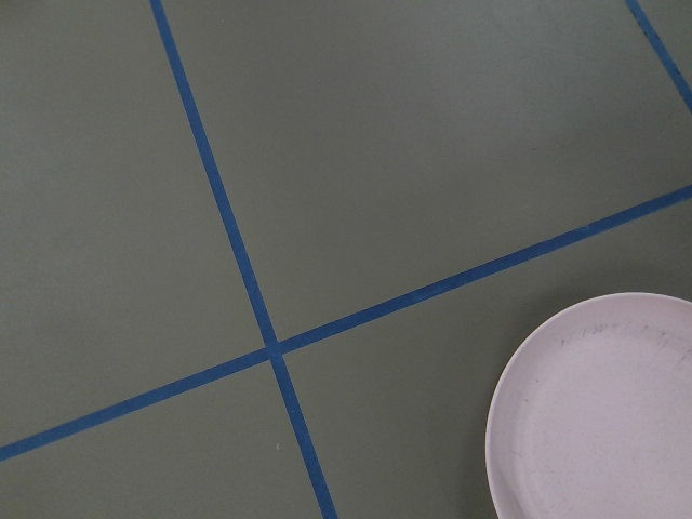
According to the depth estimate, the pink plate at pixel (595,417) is 14.6 in from the camera.
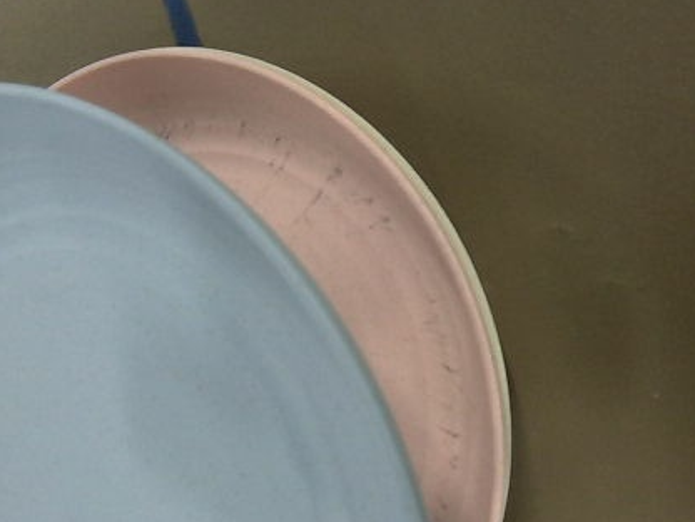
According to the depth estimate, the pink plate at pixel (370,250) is 9.2 in from the camera.
